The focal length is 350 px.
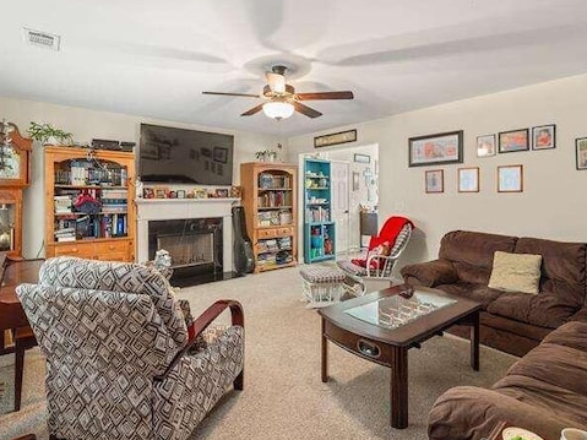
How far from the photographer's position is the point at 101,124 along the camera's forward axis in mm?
4763

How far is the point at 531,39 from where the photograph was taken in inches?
98.9

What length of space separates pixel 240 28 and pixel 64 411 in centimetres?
238

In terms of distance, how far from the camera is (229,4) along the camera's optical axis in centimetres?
203

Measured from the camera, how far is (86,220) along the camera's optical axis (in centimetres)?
453

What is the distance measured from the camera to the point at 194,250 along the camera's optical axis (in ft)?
18.9

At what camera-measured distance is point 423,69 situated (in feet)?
10.2

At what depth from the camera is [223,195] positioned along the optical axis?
19.5 ft

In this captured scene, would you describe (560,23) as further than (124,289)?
Yes

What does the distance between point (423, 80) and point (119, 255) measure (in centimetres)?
416

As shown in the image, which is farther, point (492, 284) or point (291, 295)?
point (291, 295)

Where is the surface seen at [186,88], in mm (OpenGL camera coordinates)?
(-1112, 1375, -3687)

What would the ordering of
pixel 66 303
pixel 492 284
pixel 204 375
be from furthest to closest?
pixel 492 284 > pixel 204 375 > pixel 66 303

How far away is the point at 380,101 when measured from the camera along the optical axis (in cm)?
416

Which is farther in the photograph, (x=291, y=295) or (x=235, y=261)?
(x=235, y=261)

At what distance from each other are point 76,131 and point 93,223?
3.98ft

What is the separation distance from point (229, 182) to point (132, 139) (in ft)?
5.32

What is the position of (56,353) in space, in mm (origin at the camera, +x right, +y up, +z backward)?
(-1104, -622, -1713)

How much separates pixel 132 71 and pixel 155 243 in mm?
2715

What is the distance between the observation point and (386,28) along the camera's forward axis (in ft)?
7.66

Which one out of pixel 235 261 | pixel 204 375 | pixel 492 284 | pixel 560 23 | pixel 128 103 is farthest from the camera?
pixel 235 261

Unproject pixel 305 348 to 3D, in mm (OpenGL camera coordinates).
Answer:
(107, -1090, -3061)

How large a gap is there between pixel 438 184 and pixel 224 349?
11.3 feet
